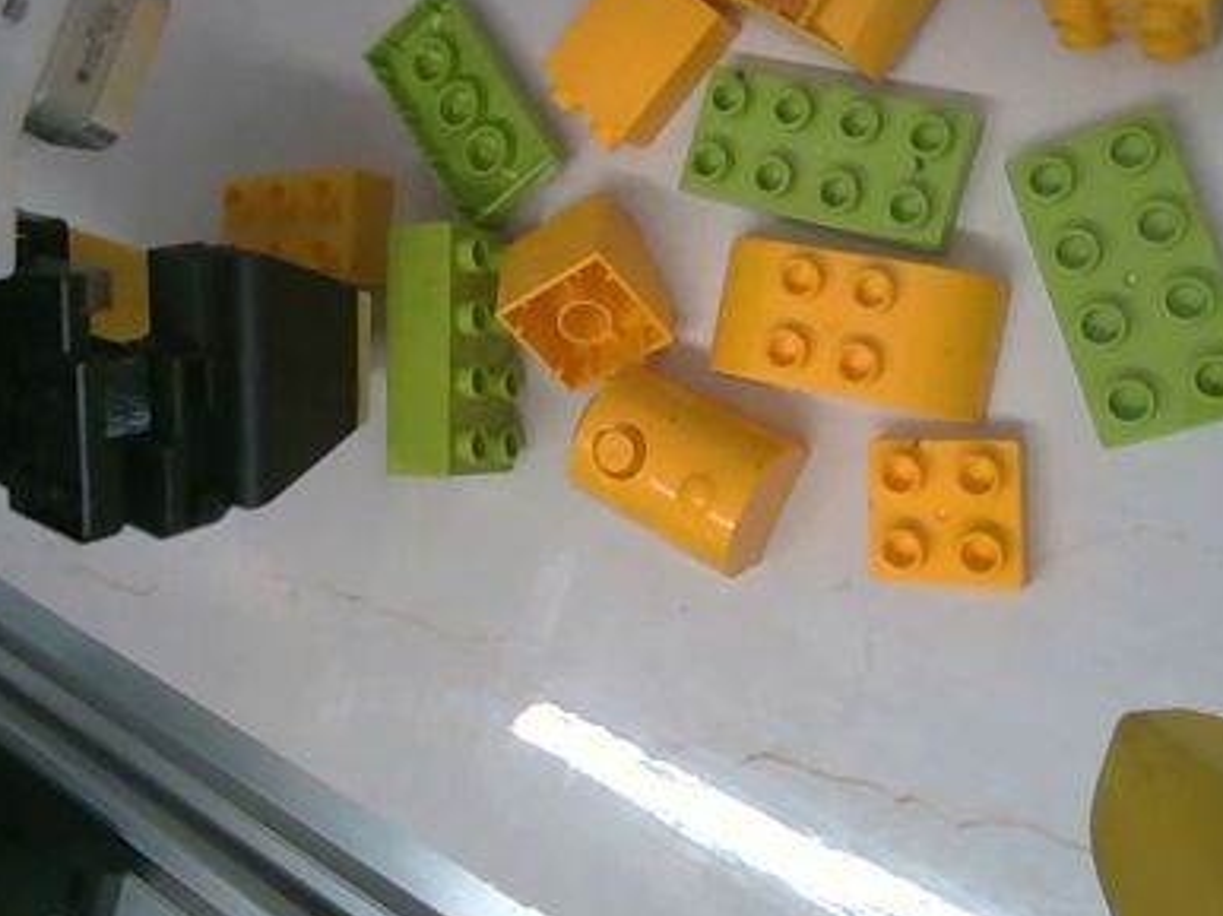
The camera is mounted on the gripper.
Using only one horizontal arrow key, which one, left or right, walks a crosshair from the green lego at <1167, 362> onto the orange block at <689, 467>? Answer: left
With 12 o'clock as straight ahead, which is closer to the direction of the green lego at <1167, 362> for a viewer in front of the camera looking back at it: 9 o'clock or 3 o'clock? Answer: 9 o'clock
